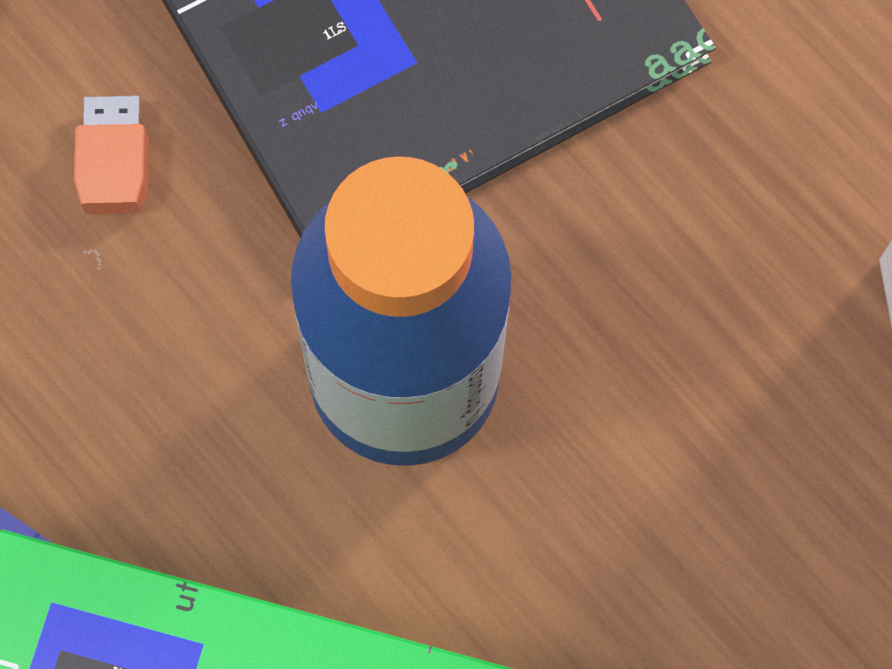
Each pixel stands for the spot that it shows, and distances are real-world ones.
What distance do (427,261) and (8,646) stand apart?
0.407 ft

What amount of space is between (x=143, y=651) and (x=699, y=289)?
0.173 meters

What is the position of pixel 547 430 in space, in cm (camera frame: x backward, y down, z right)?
(-52.2, 2.4, 2.5)

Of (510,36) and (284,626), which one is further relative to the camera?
(510,36)

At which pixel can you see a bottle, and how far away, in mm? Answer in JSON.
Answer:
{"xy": [402, 312], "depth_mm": 428}

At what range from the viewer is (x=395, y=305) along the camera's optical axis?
0.424 metres

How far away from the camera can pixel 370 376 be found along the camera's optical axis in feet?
1.467

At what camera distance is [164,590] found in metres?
0.453

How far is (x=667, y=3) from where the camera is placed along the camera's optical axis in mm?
546

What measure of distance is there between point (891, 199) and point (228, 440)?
0.591 ft

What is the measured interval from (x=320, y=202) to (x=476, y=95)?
49mm

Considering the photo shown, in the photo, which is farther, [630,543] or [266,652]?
[630,543]

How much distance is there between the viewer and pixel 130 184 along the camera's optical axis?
53.0cm

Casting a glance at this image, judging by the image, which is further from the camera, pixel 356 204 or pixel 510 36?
pixel 510 36

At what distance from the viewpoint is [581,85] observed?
21.23 inches

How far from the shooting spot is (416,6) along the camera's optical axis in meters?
0.545

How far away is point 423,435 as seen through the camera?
1.615 feet

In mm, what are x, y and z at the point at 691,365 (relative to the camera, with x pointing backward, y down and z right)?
(-528, 8, 61)
